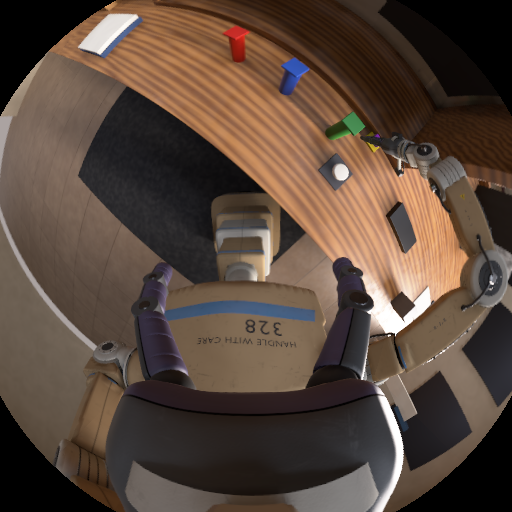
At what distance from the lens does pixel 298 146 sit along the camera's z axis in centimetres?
44.3

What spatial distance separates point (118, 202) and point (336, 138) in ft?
6.133

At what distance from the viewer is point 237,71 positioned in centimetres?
32.5

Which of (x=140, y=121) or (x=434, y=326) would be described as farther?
(x=140, y=121)

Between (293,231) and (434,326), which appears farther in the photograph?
(293,231)

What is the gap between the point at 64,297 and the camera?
1913mm

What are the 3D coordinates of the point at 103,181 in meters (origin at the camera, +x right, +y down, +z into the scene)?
(-1.574, -0.769, 1.212)

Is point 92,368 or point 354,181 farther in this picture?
point 354,181

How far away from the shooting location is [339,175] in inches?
17.37

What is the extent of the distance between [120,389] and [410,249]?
1.090m

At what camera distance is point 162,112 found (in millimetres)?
1010

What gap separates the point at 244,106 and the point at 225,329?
0.581 meters

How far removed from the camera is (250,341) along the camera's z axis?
280 mm

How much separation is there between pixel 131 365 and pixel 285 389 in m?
0.277

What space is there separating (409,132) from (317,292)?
1714mm

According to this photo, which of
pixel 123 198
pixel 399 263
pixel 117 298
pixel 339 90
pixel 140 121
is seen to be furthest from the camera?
pixel 117 298

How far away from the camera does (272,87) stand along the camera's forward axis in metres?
0.356

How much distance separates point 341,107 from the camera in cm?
37.6

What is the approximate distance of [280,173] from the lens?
1.573 feet

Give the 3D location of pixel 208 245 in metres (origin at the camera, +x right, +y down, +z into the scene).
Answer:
(-0.431, -0.095, 1.552)

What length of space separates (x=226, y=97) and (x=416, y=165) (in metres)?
0.549

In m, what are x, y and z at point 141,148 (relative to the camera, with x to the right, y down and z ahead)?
(-1.029, -0.966, 1.135)

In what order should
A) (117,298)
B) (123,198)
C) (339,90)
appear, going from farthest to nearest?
(117,298) → (123,198) → (339,90)
